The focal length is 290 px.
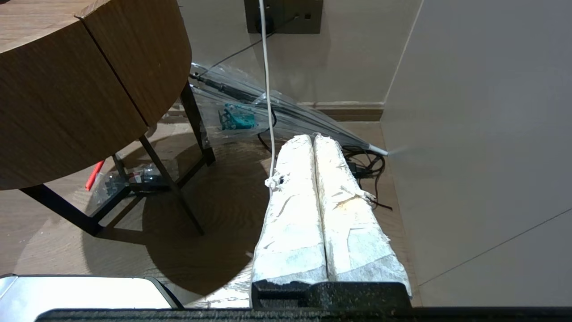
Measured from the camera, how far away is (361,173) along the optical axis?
86.4 centimetres

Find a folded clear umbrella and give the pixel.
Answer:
[293, 114]
